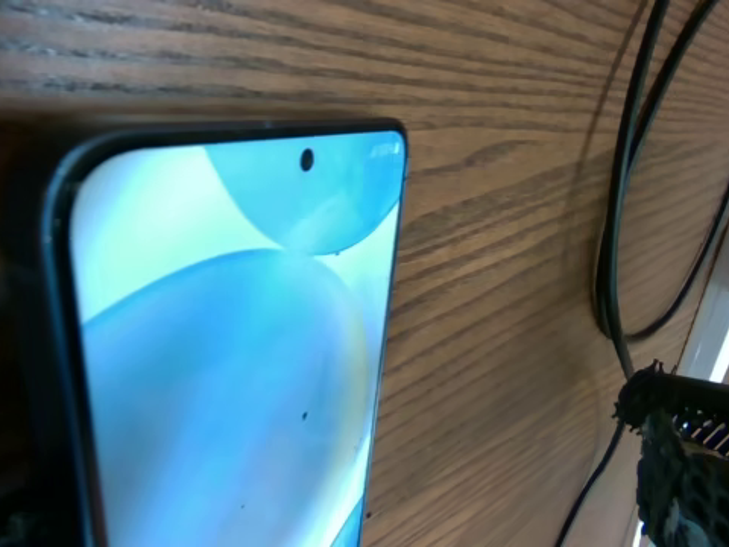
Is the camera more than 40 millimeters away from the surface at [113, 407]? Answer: yes
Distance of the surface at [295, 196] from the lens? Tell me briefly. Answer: About 86 millimeters from the camera.
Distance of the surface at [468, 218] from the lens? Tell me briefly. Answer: I'd say 138 millimeters.
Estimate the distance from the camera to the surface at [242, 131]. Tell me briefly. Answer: I'd say 77 millimeters.
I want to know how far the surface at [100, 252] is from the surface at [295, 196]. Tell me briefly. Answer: I get 31 millimeters.
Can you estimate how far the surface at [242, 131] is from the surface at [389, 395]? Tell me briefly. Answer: Looks like 91 millimeters.
